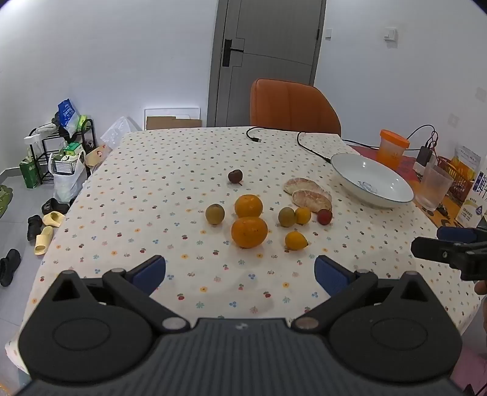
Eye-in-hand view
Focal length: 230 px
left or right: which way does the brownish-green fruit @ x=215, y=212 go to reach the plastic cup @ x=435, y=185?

right

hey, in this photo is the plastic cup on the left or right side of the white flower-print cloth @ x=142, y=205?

right

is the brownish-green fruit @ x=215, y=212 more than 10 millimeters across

yes

